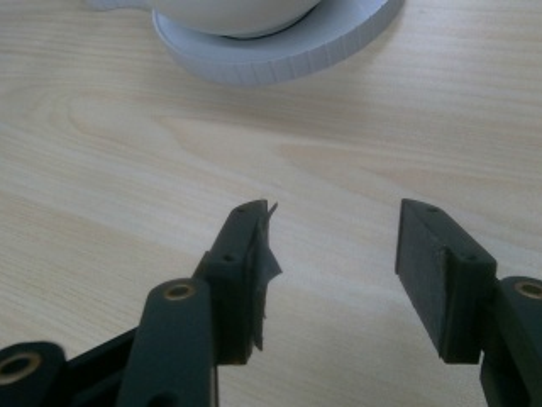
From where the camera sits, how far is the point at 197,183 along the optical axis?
188 mm

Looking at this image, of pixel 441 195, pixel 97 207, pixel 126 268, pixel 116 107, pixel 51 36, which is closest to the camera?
pixel 441 195

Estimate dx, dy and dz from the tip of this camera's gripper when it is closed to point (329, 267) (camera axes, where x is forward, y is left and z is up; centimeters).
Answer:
(3.8, -0.6, -1.7)

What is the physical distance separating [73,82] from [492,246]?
268 millimetres

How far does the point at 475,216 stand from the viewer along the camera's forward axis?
0.466ft

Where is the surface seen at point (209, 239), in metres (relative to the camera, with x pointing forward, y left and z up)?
(0.171, 0.028, -0.017)

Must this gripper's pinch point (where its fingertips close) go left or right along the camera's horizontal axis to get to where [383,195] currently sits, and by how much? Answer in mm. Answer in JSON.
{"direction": "right", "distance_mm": 31}

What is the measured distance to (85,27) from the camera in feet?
0.94

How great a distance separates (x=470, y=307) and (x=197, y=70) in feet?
0.65

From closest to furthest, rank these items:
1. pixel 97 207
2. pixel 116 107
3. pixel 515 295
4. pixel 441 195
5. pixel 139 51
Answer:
pixel 515 295 < pixel 441 195 < pixel 97 207 < pixel 116 107 < pixel 139 51

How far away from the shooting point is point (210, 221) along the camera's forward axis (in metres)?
0.18

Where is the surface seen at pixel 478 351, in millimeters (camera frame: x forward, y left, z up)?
(73, -43, -31)

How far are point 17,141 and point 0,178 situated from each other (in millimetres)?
27

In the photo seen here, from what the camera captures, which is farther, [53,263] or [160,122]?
[160,122]

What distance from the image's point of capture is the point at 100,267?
0.18m

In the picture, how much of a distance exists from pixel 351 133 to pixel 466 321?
0.12 m

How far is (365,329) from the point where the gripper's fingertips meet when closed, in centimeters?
4.8

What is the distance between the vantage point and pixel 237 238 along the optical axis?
8.4 centimetres

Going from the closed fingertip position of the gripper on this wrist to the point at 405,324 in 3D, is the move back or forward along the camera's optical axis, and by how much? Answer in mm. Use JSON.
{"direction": "forward", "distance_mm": 20}

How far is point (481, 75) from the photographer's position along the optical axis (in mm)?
173

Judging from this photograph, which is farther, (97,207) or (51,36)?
(51,36)

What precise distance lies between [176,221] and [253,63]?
94 mm

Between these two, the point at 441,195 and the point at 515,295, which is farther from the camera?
the point at 441,195

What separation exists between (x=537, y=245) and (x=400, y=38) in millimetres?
131

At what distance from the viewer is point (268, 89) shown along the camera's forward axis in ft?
0.68

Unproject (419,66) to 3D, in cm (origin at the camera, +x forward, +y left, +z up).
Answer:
(18.6, -7.7, 7.1)

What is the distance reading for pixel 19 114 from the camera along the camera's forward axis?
25.5 centimetres
